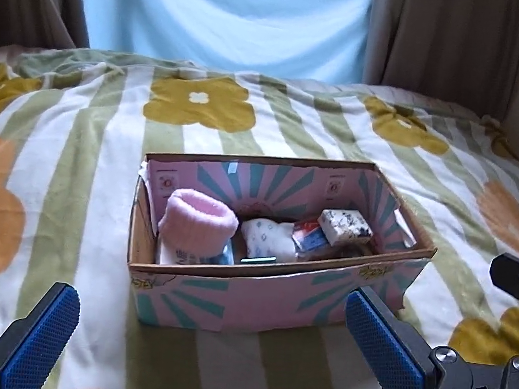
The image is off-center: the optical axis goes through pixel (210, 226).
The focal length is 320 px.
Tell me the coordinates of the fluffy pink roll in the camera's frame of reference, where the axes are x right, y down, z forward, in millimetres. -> -16, 28, 316
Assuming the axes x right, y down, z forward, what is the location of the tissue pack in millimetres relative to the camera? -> 164, 36, 370
